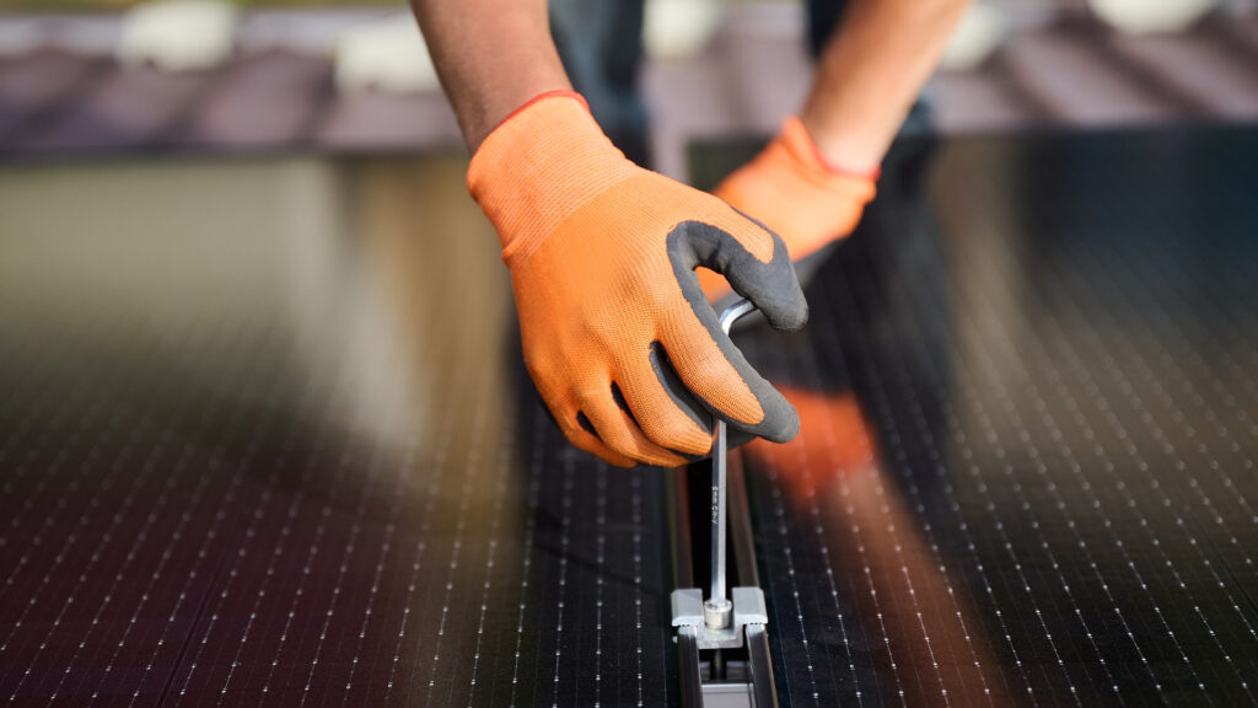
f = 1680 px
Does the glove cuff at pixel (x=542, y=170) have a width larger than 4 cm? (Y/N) Y.
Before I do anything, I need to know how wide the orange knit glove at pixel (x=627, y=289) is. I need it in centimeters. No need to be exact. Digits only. 13
